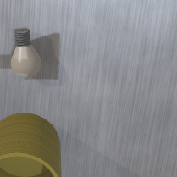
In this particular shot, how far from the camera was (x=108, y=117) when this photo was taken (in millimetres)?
423

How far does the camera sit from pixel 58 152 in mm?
394

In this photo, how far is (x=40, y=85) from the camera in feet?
1.333

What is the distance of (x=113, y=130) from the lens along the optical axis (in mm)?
429

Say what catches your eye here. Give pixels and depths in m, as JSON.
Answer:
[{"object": "bulb", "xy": [24, 55], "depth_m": 0.370}]

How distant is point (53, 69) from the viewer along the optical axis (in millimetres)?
401

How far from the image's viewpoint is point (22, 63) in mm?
369
